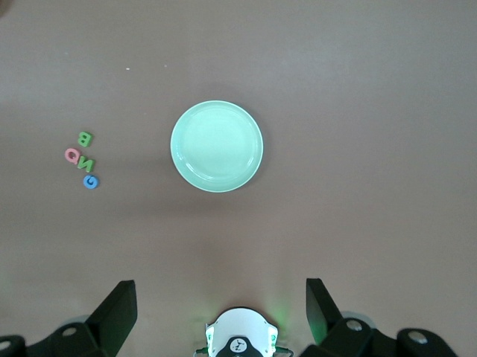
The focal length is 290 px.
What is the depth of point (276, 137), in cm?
63.1
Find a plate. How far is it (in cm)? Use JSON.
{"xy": [216, 139], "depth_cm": 63.5}
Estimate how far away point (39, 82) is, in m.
0.625
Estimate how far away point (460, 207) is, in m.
0.649
